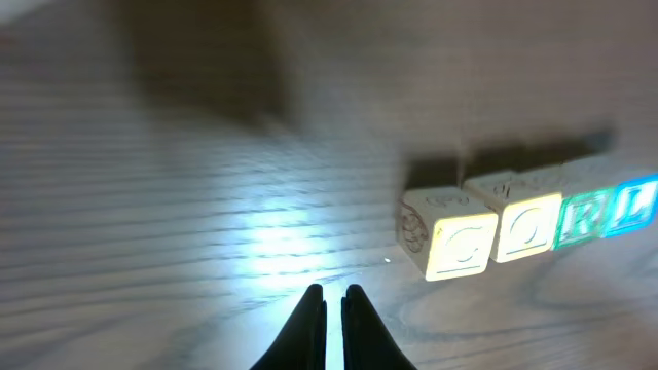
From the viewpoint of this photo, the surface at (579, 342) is 0.25 m away.
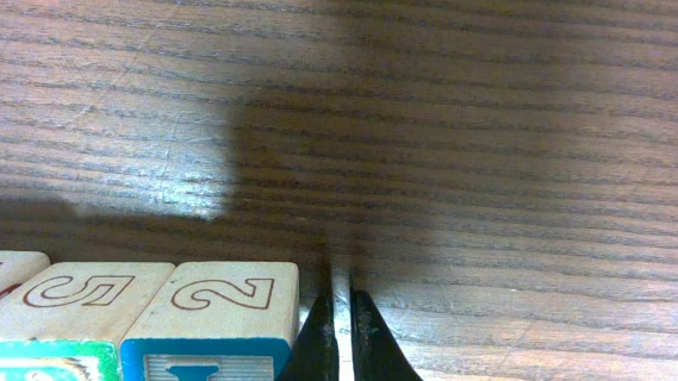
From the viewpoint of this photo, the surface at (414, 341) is 0.10 m away.
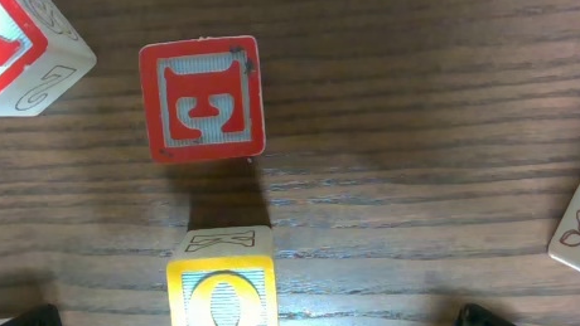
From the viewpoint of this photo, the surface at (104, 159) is 0.13 m away.
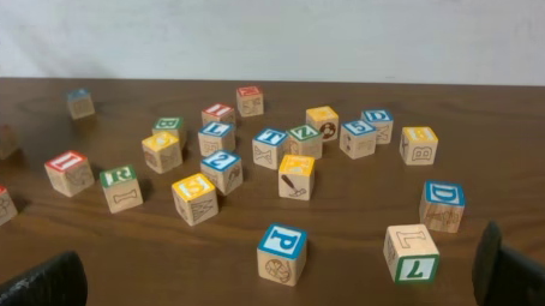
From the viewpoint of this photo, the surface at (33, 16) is 0.61 m away.
